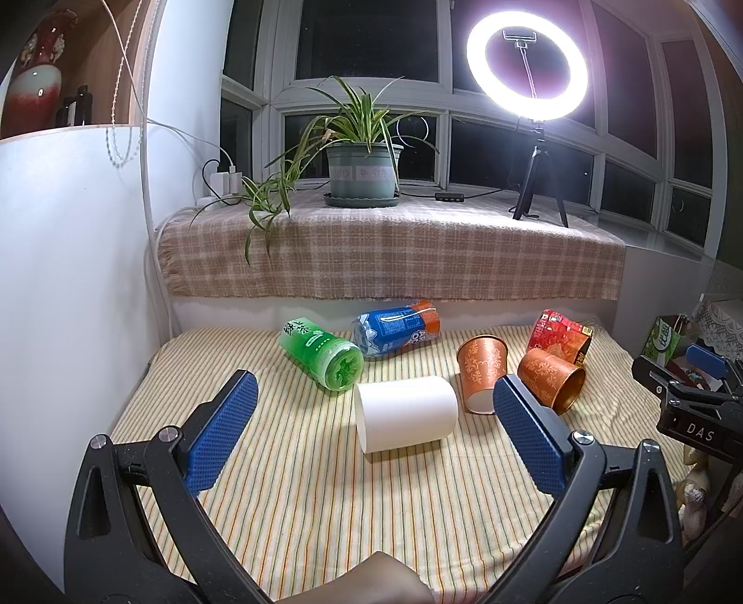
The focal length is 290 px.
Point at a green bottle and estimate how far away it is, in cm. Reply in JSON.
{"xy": [329, 357], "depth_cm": 32.9}
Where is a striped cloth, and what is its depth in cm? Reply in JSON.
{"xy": [297, 502], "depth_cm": 21.0}
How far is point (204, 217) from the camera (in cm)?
44.6
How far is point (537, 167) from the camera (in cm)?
45.1
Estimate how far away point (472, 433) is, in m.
0.290
